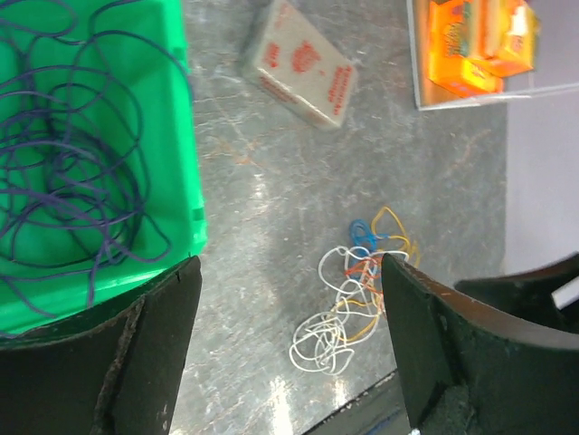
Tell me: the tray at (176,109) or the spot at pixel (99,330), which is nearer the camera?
The spot at pixel (99,330) is the nearer one.

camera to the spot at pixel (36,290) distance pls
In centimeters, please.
Somewhere near 18.8 cm.

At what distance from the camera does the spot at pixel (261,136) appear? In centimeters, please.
Roughly 32.2 cm.

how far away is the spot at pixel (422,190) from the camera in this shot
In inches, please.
The depth is 20.0 in.

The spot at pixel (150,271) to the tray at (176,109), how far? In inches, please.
About 4.0 in, straight-line.

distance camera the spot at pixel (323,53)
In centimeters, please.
Roughly 32.7 cm from the viewpoint.

